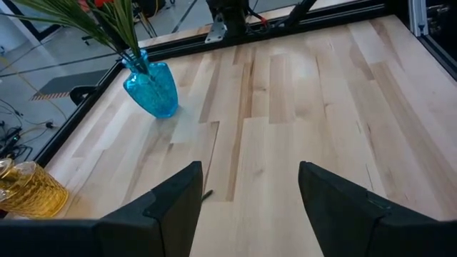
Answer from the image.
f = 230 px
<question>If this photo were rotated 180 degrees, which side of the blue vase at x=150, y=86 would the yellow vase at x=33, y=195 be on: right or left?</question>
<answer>right</answer>
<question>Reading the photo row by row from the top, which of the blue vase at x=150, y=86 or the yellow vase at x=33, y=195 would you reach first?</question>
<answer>the blue vase</answer>
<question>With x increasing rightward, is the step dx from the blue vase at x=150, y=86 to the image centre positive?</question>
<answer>yes</answer>
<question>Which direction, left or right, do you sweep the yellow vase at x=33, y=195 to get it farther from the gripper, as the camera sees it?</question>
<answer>left</answer>
